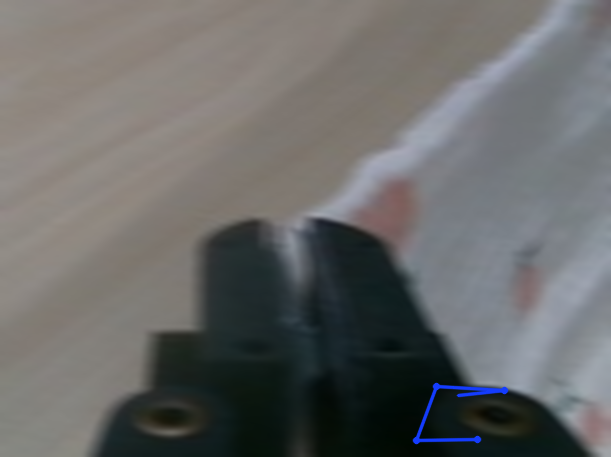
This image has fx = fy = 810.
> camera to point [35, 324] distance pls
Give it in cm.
25.1
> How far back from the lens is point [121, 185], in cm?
30.3
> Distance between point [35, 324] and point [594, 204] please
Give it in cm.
17.2
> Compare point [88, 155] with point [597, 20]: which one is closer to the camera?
point [597, 20]
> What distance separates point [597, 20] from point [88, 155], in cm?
18.4
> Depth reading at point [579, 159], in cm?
23.2
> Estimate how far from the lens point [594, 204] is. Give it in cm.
24.4
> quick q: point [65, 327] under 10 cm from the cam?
no
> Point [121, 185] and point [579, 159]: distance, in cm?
16.0
